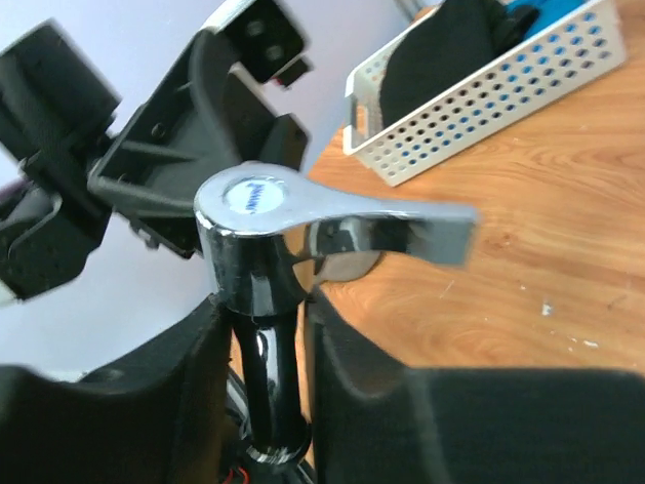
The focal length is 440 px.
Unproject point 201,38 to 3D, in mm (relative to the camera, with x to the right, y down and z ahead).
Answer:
(-60, -100, 211)

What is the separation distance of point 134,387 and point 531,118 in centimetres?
51.7

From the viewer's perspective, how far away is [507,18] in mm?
514

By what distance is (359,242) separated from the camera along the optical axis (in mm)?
102

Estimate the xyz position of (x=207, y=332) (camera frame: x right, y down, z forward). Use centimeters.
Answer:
(-2.8, 2.2, 10.4)

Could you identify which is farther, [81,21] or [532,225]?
[81,21]

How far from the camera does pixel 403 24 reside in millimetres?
866

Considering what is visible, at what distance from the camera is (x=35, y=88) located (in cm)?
23.8

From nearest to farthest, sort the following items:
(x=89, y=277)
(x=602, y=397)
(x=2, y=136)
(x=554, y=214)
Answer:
1. (x=602, y=397)
2. (x=2, y=136)
3. (x=554, y=214)
4. (x=89, y=277)

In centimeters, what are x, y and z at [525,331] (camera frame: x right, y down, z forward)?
(15.9, 7.1, 36.0)

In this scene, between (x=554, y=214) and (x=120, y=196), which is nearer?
(x=120, y=196)

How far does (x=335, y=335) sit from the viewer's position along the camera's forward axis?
10.1 cm

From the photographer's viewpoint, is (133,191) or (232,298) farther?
(133,191)

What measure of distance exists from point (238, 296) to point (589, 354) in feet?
1.00

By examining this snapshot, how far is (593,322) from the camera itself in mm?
331

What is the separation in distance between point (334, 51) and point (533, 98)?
0.42 m

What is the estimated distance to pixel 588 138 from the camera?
1.396 ft

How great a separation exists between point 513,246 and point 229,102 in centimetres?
29.7

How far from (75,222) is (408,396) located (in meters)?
0.29

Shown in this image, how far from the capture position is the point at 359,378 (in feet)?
0.24

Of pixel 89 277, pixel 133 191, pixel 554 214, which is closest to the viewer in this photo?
pixel 133 191

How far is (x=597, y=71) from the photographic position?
0.45 meters

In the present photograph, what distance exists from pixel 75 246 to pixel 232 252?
0.23m
